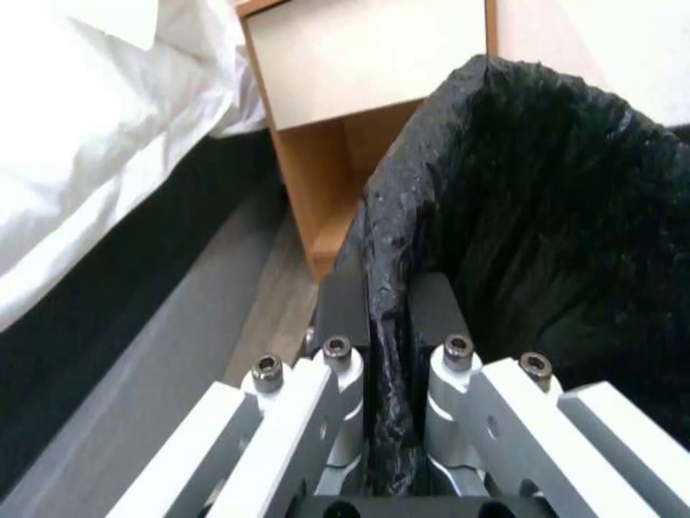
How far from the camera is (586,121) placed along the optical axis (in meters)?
0.169

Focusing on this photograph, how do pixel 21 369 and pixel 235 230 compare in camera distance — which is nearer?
pixel 21 369

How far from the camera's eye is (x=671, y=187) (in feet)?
0.583

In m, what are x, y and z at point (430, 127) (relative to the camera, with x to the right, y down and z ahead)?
(0.032, -0.039, 0.135)

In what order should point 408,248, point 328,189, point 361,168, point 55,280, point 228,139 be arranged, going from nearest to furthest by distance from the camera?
point 408,248
point 55,280
point 228,139
point 328,189
point 361,168

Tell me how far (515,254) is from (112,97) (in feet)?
1.413

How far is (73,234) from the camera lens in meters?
0.372

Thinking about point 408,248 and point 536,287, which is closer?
point 408,248

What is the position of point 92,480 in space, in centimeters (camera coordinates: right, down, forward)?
(-31.1, 20.0, 42.6)

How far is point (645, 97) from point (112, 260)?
986mm

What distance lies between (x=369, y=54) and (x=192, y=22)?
24.8 cm

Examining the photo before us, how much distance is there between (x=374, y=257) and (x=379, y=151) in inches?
33.95

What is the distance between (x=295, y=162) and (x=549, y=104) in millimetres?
590

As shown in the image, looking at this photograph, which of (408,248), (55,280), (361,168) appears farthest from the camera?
(361,168)

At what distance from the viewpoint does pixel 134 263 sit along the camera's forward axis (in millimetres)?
487

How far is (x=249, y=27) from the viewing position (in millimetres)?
580

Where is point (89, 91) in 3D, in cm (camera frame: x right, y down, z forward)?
(-27.6, -13.7, 37.4)

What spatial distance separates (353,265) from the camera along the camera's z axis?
127 mm

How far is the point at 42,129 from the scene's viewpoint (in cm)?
33.8

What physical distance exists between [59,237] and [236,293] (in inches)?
15.48

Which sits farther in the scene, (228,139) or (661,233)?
(228,139)

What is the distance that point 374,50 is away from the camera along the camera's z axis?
531 millimetres

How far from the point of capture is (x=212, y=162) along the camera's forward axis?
2.090 ft
